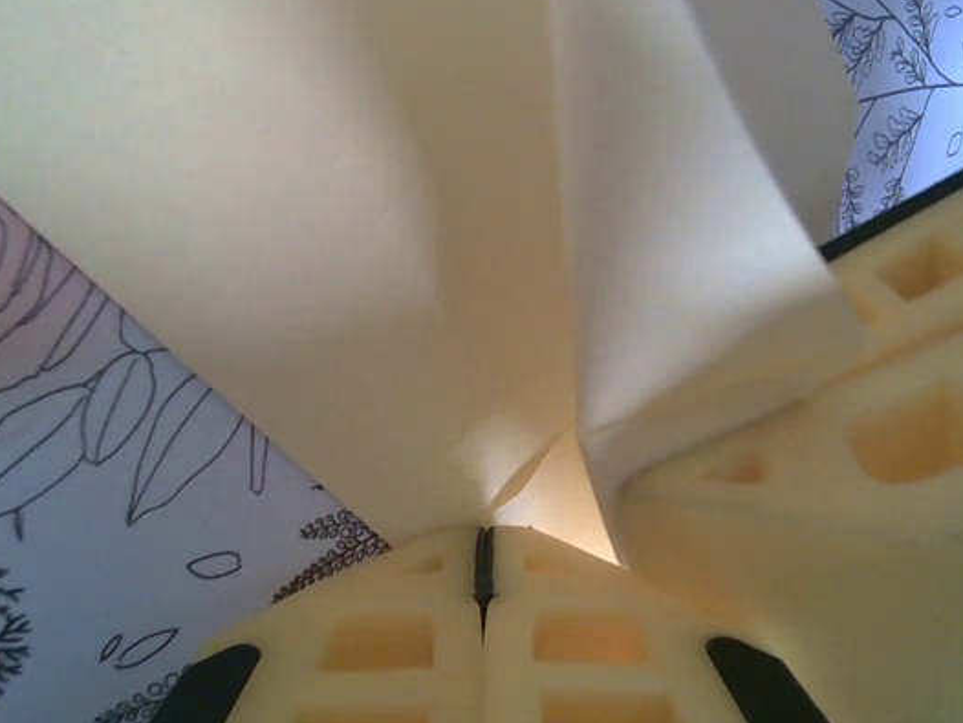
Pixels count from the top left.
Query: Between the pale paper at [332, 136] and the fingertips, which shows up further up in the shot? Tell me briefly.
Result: In the shot, the pale paper at [332, 136] appears further up.
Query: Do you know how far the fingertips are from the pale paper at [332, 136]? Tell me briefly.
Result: 58 mm from the fingertips.
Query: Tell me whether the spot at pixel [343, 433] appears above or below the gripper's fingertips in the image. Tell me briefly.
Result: The spot at pixel [343, 433] appears above the gripper's fingertips in the image.
